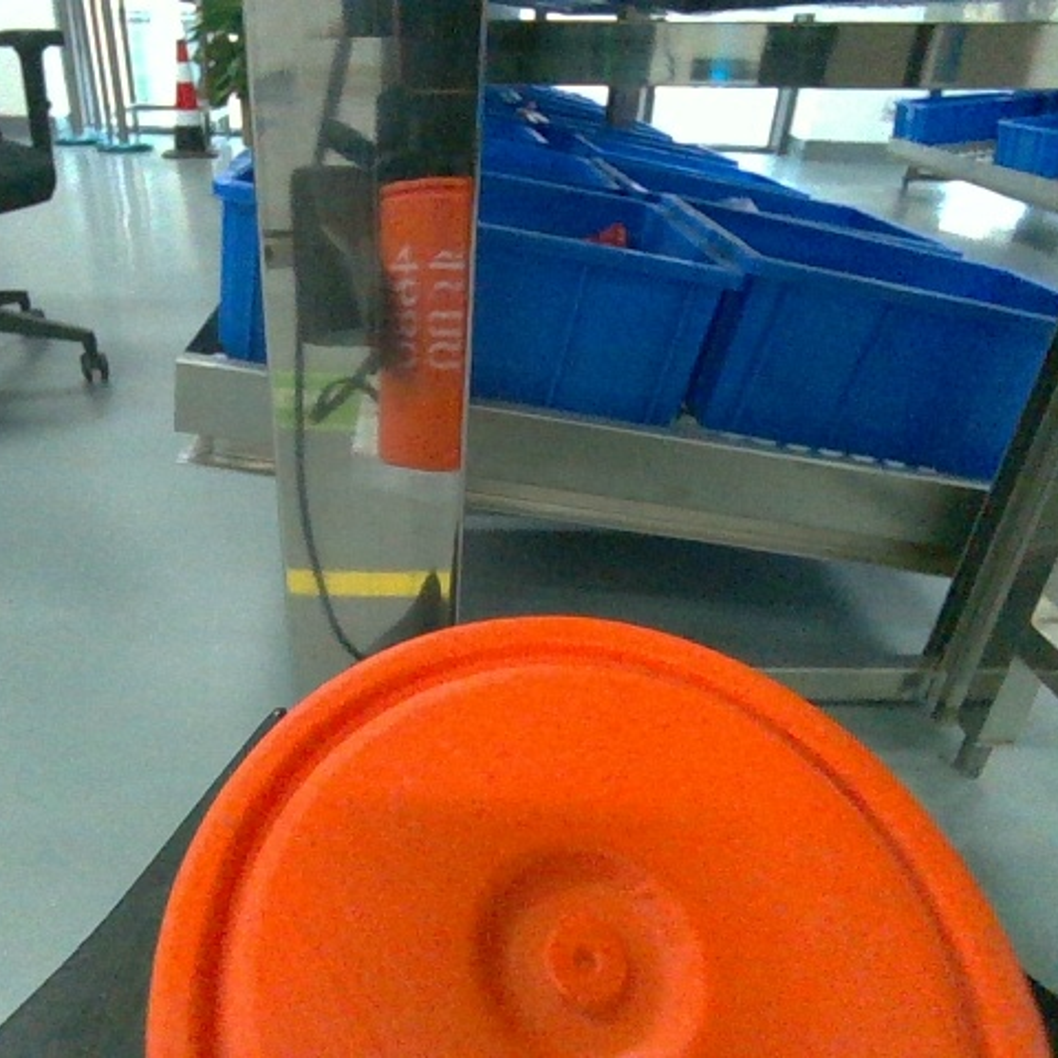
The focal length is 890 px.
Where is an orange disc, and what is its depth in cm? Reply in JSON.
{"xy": [598, 882], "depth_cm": 7.6}
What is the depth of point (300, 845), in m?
0.075
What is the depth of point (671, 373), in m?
0.847
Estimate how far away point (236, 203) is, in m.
0.786
